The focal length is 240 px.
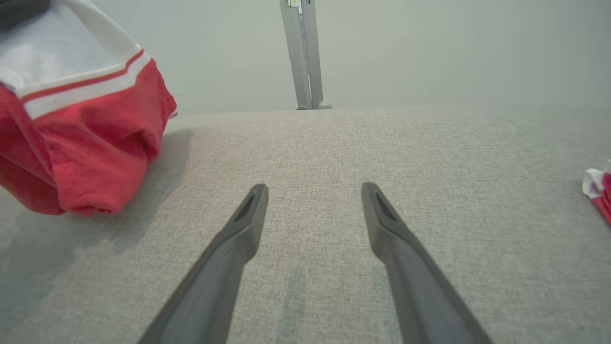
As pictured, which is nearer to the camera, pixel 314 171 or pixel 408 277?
pixel 408 277

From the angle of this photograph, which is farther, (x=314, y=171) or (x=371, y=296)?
(x=314, y=171)

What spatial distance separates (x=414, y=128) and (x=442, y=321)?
0.771 ft

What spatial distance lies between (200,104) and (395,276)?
2.513ft

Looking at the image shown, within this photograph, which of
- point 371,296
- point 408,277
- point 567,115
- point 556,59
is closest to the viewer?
point 408,277

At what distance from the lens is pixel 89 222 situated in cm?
19.8

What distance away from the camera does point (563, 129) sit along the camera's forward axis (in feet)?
0.738

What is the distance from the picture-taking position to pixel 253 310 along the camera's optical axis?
0.422 ft

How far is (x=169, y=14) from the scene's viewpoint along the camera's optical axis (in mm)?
560

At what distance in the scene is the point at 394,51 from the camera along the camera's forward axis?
532 mm

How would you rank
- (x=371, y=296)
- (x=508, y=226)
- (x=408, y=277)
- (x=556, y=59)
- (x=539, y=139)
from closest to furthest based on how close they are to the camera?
(x=408, y=277), (x=371, y=296), (x=508, y=226), (x=539, y=139), (x=556, y=59)

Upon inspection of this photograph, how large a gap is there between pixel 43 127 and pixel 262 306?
16.5 cm

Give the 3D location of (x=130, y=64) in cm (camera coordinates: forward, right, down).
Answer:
(18.4, -14.1, -8.5)

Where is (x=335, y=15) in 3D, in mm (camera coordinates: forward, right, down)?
(511, 67, -342)

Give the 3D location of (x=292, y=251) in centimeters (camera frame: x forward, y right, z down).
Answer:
(15.2, -0.8, 5.2)

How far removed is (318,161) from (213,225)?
106 mm

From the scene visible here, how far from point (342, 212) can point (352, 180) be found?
3.5cm

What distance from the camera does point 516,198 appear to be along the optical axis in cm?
16.5

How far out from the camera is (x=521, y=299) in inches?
4.57

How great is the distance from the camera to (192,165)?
0.802 feet

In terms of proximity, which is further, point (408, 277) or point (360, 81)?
point (360, 81)

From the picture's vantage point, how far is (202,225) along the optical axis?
7.02 inches

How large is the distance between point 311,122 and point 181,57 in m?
0.532
